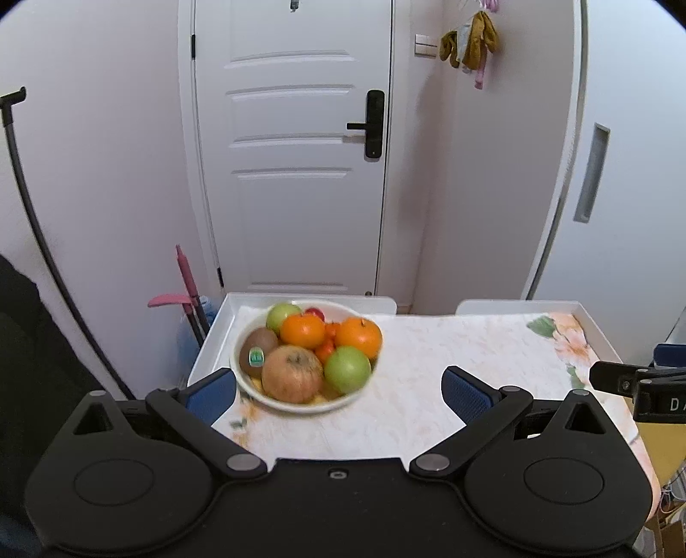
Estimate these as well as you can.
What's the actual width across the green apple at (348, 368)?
4.9 centimetres
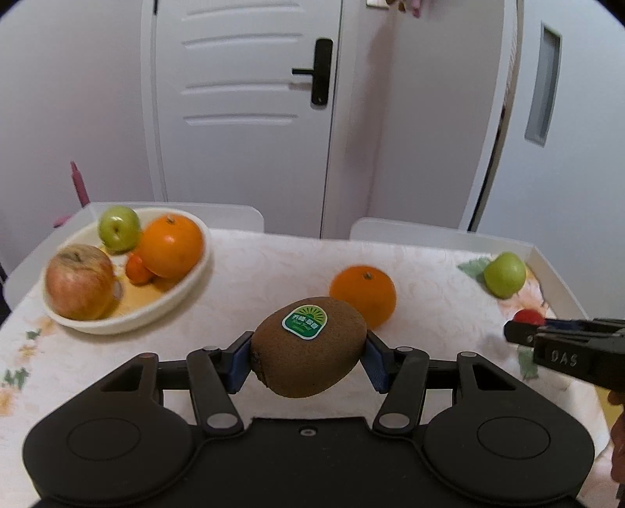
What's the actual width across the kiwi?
5.6 centimetres
